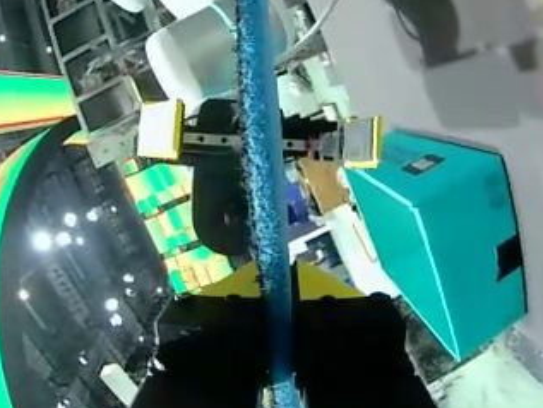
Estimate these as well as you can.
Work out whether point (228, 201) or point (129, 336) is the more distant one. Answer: point (129, 336)
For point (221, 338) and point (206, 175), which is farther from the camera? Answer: point (206, 175)
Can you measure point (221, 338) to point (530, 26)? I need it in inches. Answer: about 13.9 inches
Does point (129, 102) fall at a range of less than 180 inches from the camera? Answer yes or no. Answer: yes
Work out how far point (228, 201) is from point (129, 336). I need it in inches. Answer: about 290.7 inches
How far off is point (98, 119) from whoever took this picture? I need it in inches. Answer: about 87.8 inches
